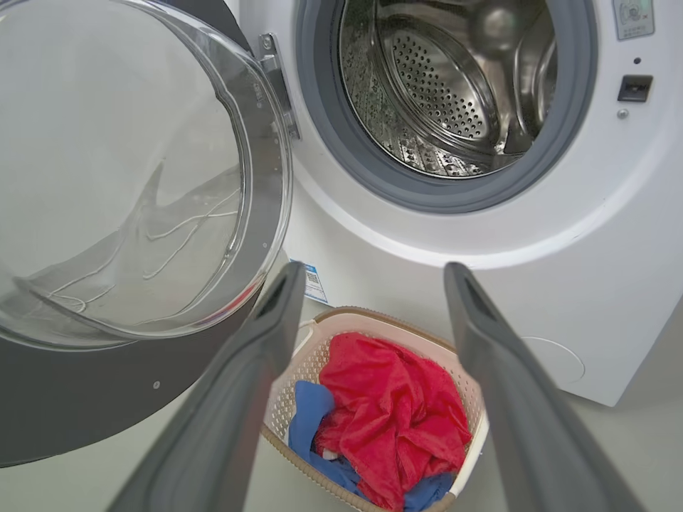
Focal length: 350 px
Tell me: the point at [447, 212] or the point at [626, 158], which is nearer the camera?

point at [626, 158]

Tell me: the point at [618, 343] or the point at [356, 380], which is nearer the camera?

point at [618, 343]

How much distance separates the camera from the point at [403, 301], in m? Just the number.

0.60

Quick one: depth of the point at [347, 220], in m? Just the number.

0.57

